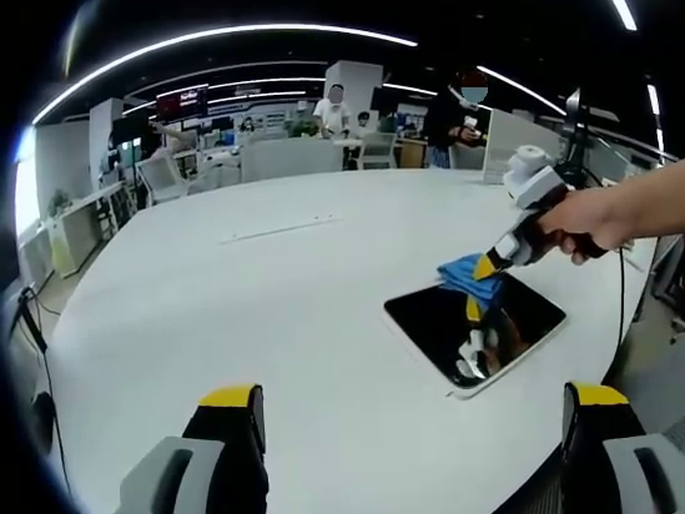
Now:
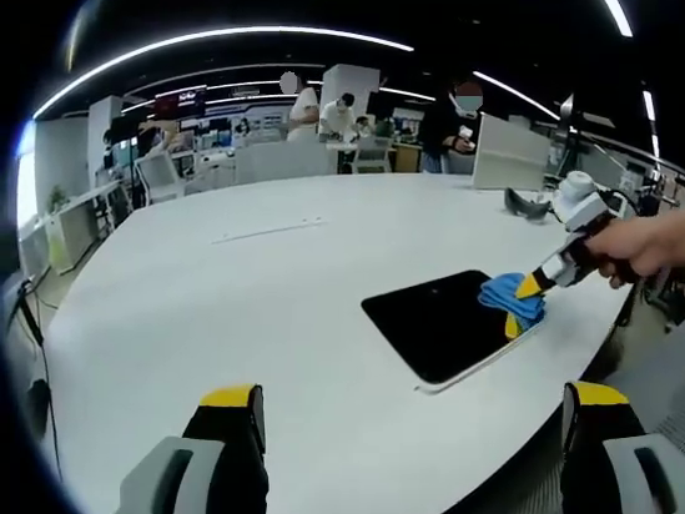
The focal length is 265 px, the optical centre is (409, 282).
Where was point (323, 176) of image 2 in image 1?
[329, 173]
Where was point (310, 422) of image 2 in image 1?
[331, 436]
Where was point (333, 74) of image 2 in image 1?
[336, 70]
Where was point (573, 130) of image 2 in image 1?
[580, 125]
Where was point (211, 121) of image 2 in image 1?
[213, 120]
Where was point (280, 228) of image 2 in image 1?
[288, 227]
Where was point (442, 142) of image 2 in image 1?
[448, 133]
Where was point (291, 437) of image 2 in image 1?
[312, 453]
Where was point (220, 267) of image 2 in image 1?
[227, 269]
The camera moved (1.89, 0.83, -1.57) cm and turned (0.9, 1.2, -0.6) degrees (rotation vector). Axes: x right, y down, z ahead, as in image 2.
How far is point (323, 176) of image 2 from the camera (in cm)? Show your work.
Match in image 1: (329, 173)
Lens distortion: too large to triangulate
Depth by eye: about 129.4 cm
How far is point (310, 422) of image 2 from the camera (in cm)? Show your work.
Match in image 1: (331, 436)
Lens distortion: too large to triangulate
Depth by eye: about 21.2 cm
